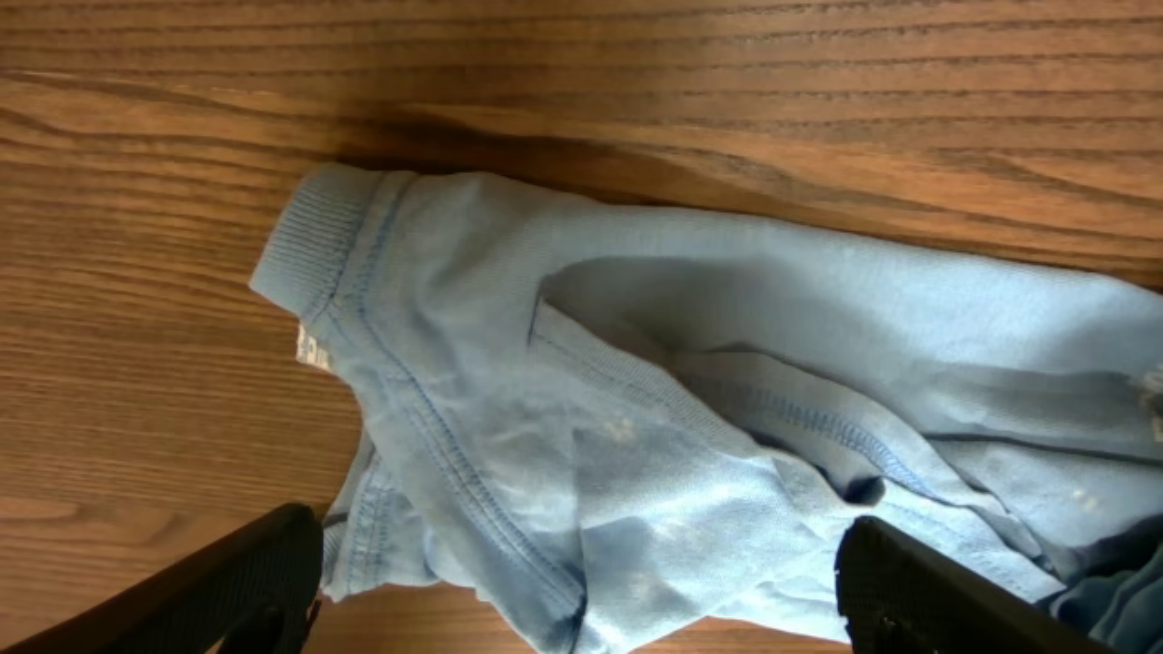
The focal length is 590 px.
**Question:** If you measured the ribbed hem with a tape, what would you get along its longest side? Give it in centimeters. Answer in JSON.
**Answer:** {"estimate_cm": 3.9}

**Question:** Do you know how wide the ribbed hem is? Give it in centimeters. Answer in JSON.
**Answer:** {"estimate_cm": 1.8}

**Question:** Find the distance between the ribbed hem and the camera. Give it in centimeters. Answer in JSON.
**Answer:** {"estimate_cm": 14.5}

